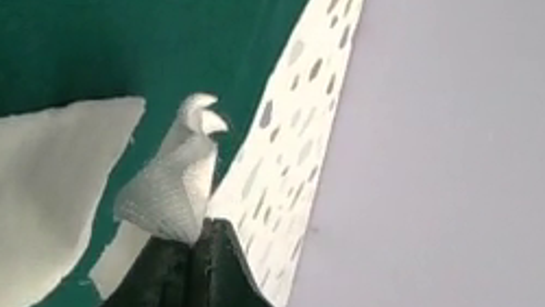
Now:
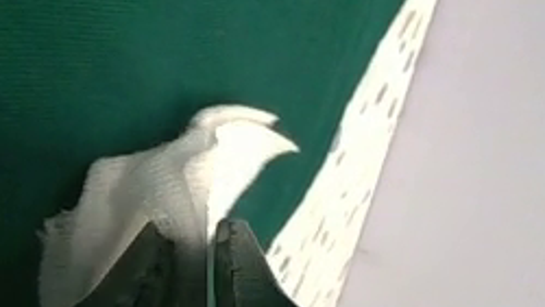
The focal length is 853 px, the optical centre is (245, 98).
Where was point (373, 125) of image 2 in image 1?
[310, 101]
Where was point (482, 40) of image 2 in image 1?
[416, 12]
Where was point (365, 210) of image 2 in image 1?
[313, 187]
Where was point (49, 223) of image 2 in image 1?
out of view
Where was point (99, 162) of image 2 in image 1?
out of view
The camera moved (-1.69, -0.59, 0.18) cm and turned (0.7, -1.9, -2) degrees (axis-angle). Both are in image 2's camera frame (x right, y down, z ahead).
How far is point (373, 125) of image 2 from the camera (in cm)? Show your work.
Same point in image 1: (310, 101)
Lens distortion: small
Corrected for the turn = (310, 101) rotated by (-0.7, 1.9, 2) degrees = (338, 114)
Disparity in x = 338 - 373 = -35 px
Pixels from centre = 338 - 245 = 93 px
Depth = (focal length * move right - pixels from centre * move ahead) / disparity = (853 * (-1.69) - 93 * 0.18) / (-35) = (-1441.57 - 16.74) / (-35) = -1458.31 / (-35) = 41.7 cm
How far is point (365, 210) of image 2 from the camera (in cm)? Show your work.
Same point in image 1: (313, 187)
Lens distortion: small
Corrected for the turn = (313, 187) rotated by (-0.7, 1.9, 2) degrees = (338, 201)
Disparity in x = 338 - 365 = -27 px
Pixels from centre = 338 - 245 = 93 px
Depth = (focal length * move right - pixels from centre * move ahead) / disparity = (853 * (-1.69) - 93 * 0.18) / (-27) = (-1441.57 - 16.74) / (-27) = -1458.31 / (-27) = 54.0 cm
